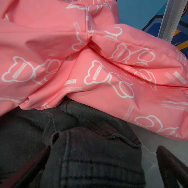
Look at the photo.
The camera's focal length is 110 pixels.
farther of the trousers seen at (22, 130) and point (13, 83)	trousers seen at (22, 130)
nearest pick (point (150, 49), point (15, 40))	point (15, 40)
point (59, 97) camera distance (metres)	0.145
